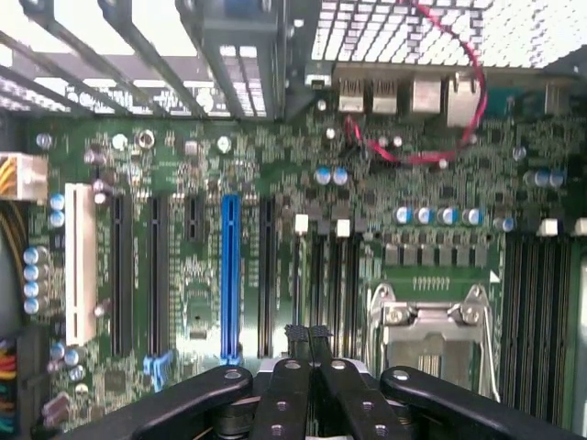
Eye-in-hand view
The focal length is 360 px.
Input: The point at (569,36) — depth in metres? Return JSON.
Output: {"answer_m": 0.141}
Input: camera to the point at (25,53) distance pls
Answer in metres. Return JSON.
Output: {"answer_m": 0.121}
Input: How far is the point at (340,311) to the point at (279,258) in metres? Return JSON.
Output: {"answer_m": 0.047}
